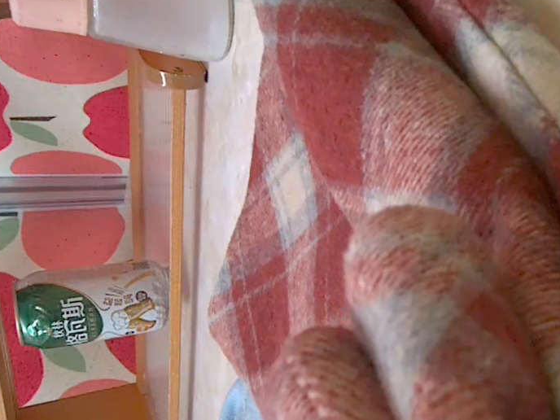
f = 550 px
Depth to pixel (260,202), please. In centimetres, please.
about 27.4 centimetres
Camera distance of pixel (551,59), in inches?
about 4.7 inches
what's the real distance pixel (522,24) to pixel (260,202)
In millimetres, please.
about 163 millimetres
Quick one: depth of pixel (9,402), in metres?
about 0.622 metres
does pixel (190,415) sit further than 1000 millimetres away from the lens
no
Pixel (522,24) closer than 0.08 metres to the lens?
no
